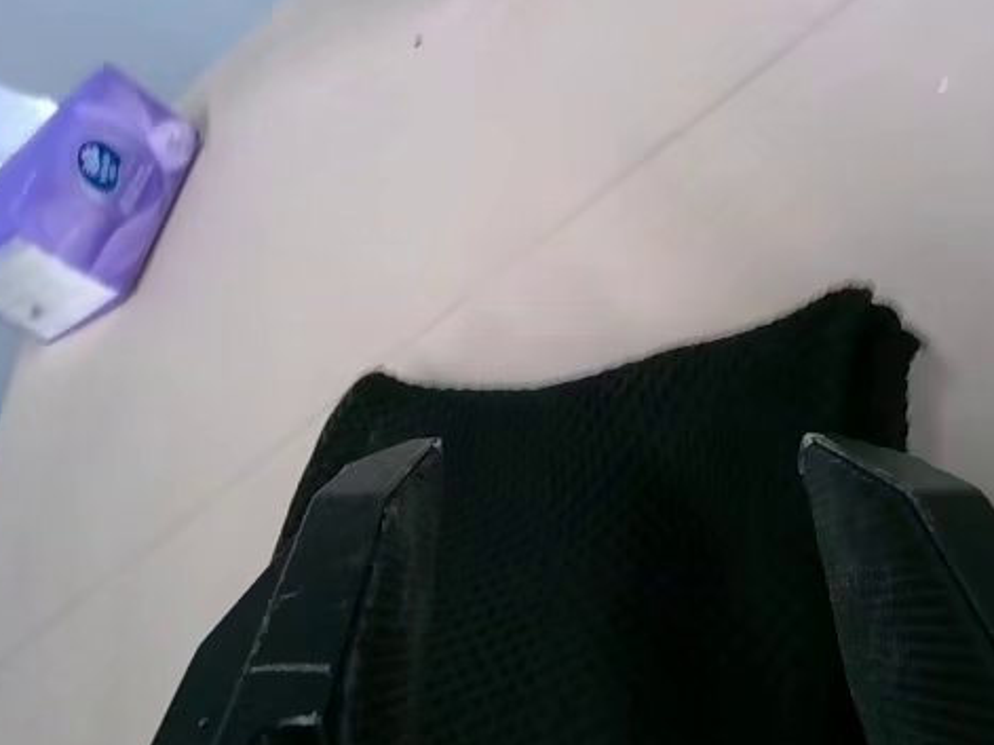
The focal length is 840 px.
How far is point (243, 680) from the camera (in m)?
0.06
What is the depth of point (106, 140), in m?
0.45
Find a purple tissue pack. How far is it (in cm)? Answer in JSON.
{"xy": [74, 207], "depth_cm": 42.8}
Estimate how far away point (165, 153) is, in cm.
47.1
